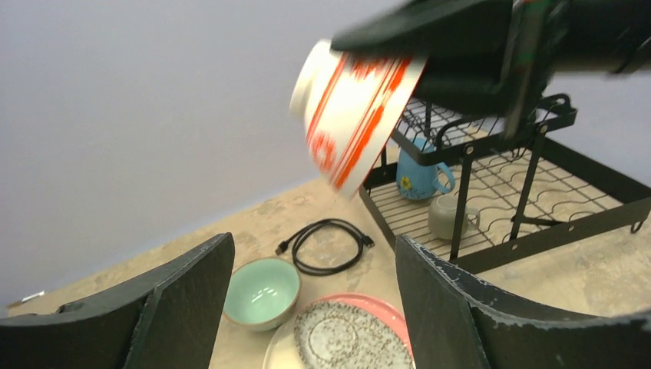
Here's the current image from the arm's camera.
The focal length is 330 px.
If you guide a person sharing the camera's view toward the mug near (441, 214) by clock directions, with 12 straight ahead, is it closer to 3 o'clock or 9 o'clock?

3 o'clock

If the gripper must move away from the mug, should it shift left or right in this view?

left

